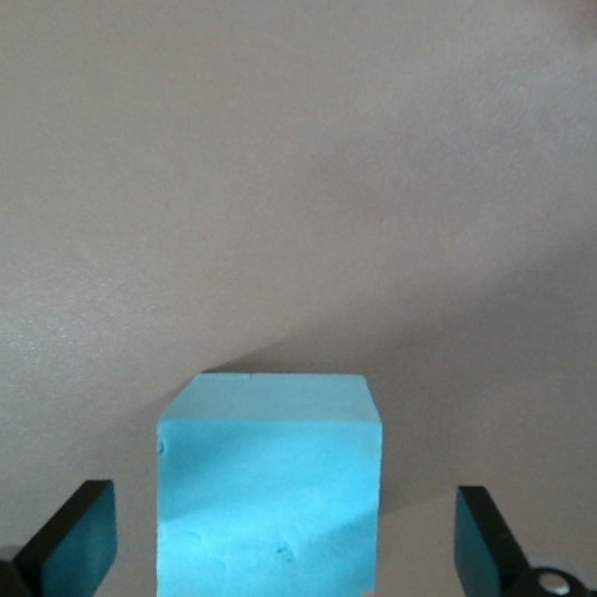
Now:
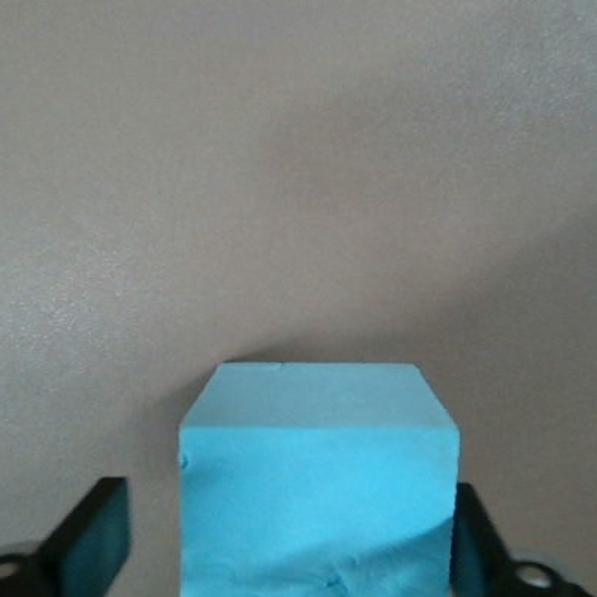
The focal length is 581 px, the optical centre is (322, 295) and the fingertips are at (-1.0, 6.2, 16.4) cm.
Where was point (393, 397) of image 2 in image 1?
[336, 399]
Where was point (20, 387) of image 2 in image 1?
[27, 393]
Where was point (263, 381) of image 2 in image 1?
[231, 387]
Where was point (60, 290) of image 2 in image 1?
[63, 310]
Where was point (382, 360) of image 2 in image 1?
[336, 371]
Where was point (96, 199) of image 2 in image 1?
[94, 234]
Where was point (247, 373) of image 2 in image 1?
[218, 381]
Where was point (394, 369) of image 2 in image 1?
[345, 378]
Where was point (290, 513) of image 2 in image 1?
[247, 491]
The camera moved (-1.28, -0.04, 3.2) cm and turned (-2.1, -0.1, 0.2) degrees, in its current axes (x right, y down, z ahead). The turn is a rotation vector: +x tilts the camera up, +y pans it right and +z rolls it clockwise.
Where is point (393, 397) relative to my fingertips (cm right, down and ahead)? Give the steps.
Match in image 1: (336, 399)
Lens distortion: small
Without the rotation = (336, 399) rotated by (2.1, 0.1, -0.2) degrees = (337, 377)
Parallax in x = 337 - 393 = -56 px
Pixels from centre = 337 - 322 = 15 px
Depth = (focal length × move right - pixels from centre × move ahead) / parallax = (581 × (-1.28) - 15 × 3.2) / (-56) = (-743.68 - 48) / (-56) = -791.68 / (-56) = 14.1 cm
Right of the camera = (x - centre x) × depth / focal length = (393 - 322) × 14.1 / 581 = 1.7 cm
Down from the camera = (y - centre y) × depth / focal length = (397 - 295) × 14.1 / 581 = 2.5 cm
Offset = (right, down, depth) - fingertips = (1.7, 2.5, 14.1) - (-1.0, 6.2, 16.4) = (2.7, -3.7, -2.3) cm
If I closed now, would that point be between the fingertips? no
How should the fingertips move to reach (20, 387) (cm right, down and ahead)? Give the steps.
Match in image 1: (27, 393)
Lens distortion: small
Without the rotation = (27, 393) rotated by (2.1, 0.1, -0.2) degrees = (30, 372)
Parallax in y = 372 - 387 = -15 px
Pixels from centre = 372 - 295 = 77 px
Depth = (focal length × move down - pixels from centre × move ahead) / parallax = (581 × (-0.04) - 77 × 3.2) / (-15) = (-23.24 - 246.4) / (-15) = -269.64 / (-15) = 18.0 cm
Right of the camera = (x - centre x) × depth / focal length = (20 - 322) × 18.0 / 581 = -9.4 cm
Down from the camera = (y - centre y) × depth / focal length = (387 - 295) × 18.0 / 581 = 2.9 cm
Offset = (right, down, depth) - fingertips = (-9.4, 2.9, 18.0) - (-1.0, 6.2, 16.4) = (-8.4, -3.3, 1.6) cm
If I closed now, would that point be between the fingertips? no
